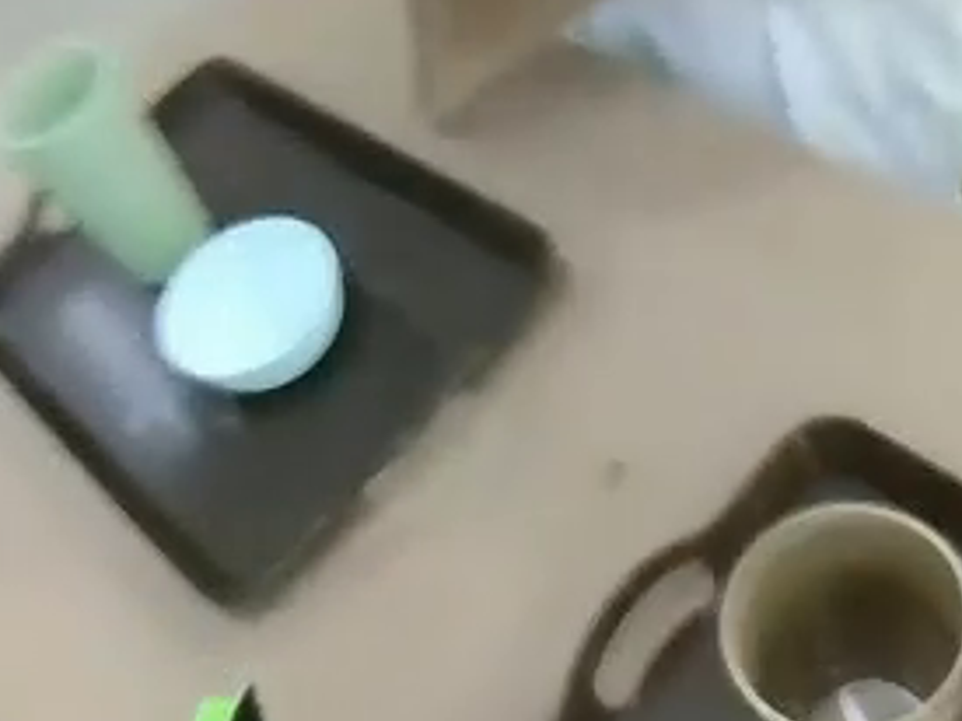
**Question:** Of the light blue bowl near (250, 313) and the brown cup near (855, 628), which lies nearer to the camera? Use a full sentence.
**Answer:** The light blue bowl near (250, 313) and the brown cup near (855, 628) differ in depth, and the closer of them is the brown cup.

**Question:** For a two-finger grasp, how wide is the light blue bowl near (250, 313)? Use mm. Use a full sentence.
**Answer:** The real width of the light blue bowl near (250, 313) is roughly 124 millimeters.

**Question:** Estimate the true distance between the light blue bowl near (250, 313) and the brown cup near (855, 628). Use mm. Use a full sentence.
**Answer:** The Euclidean distance from the light blue bowl near (250, 313) to the brown cup near (855, 628) measures 431 millimeters.

